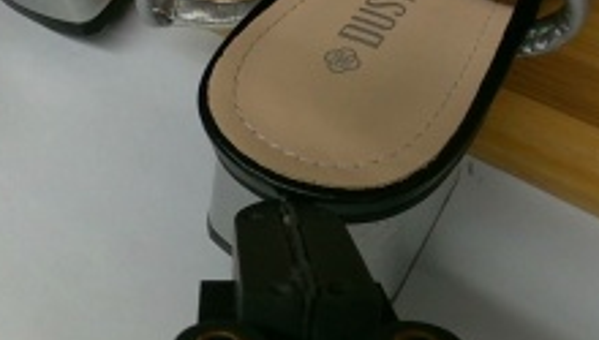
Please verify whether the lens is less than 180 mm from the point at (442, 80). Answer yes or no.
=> yes
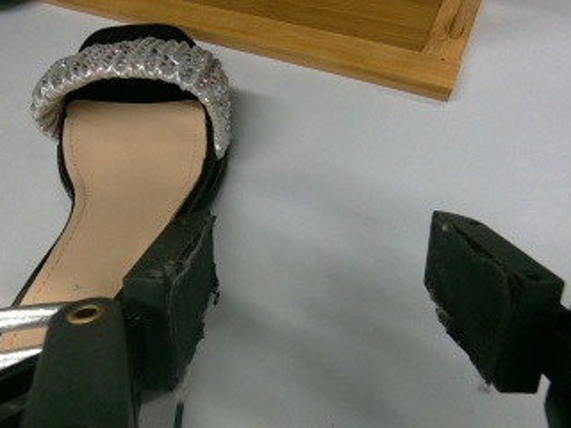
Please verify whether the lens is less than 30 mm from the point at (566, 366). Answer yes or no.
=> no
